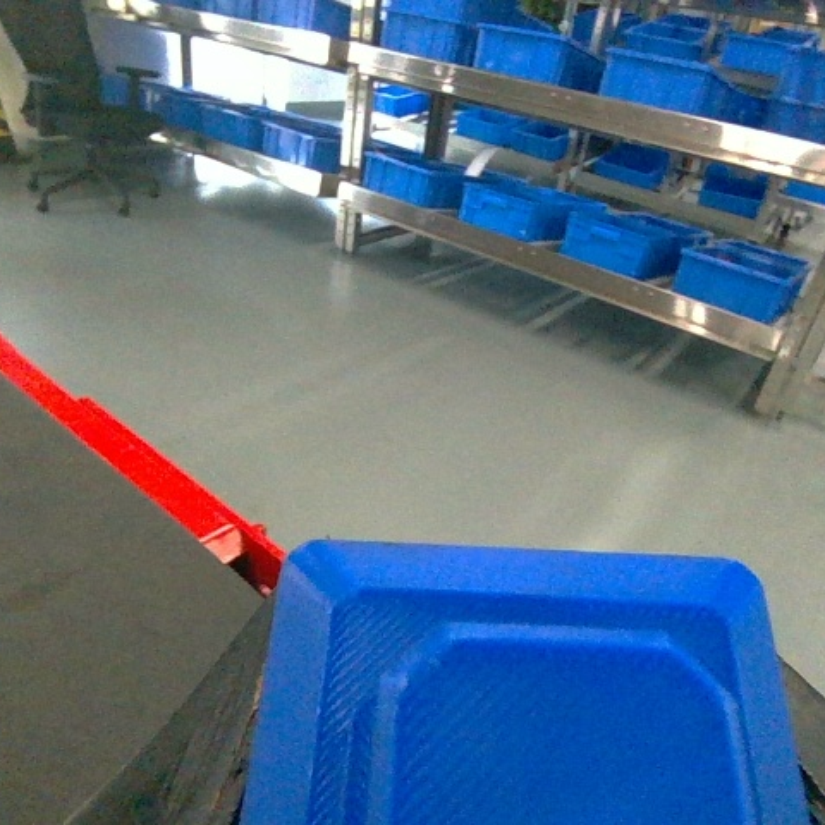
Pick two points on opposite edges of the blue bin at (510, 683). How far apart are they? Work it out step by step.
Actual size ≈ 4.9 cm
Opposite edges: (262, 683), (781, 683)
Apparent size = 781 - 262 = 519 px
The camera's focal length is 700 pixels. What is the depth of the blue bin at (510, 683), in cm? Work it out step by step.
Depth = focal length · actual size / apparent size = 700 · 4.9 / 519 = 6.6 cm
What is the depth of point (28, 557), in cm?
45.9
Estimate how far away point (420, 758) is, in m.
0.06
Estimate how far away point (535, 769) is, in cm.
6.1
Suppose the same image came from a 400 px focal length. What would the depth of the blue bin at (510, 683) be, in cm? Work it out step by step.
Depth = focal length · actual size / apparent size = 400 · 4.9 / 519 = 3.8 cm
